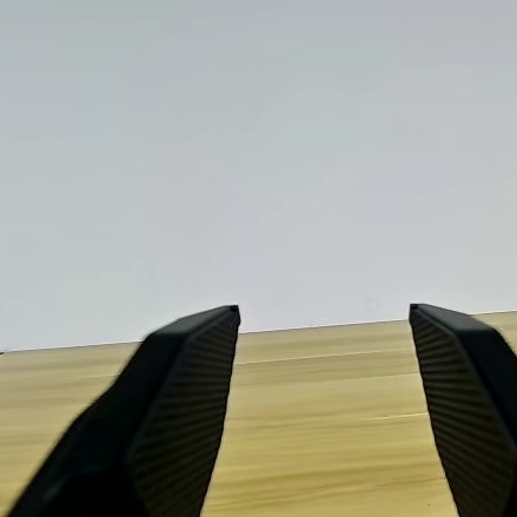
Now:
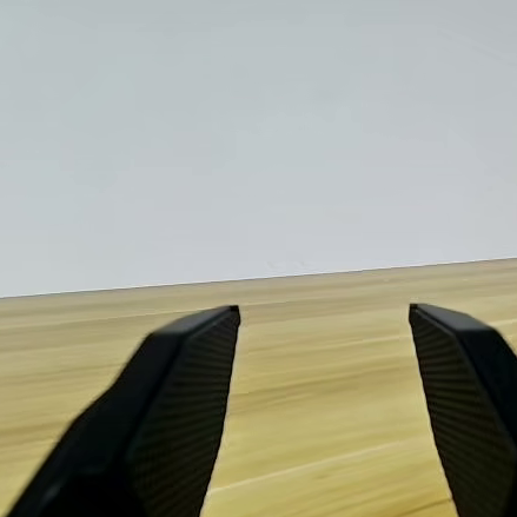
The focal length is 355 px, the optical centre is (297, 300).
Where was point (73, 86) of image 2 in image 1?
[162, 162]
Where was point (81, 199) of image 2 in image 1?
[166, 260]
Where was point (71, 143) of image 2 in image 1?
[159, 211]
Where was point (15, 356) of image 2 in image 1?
hidden
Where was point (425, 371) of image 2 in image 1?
on the gripper
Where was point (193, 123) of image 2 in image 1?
[266, 183]
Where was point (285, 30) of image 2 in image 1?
[356, 84]
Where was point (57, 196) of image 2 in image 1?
[146, 258]
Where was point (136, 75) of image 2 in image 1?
[215, 146]
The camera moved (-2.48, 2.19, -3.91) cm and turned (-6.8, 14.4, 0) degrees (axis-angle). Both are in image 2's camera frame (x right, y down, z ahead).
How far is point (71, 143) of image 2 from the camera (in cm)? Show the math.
Match in image 1: (159, 211)
Lens distortion: small
With the camera's turn undone = (159, 211) rotated by (6.8, -14.4, 0) degrees = (33, 147)
Disparity in x = 33 - 71 = -38 px
Pixels from centre = 33 - 297 = -264 px
Depth = (focal length * move right - pixels from centre * move ahead) / disparity = (355 * (-2.48) - (-264) * (-3.91)) / (-38) = (-880.4 - 1032.24) / (-38) = -1912.64 / (-38) = 50.3 cm
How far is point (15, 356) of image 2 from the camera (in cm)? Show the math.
Match in image 1: hidden, so can't triangulate
Depth ≈ 39.9 cm
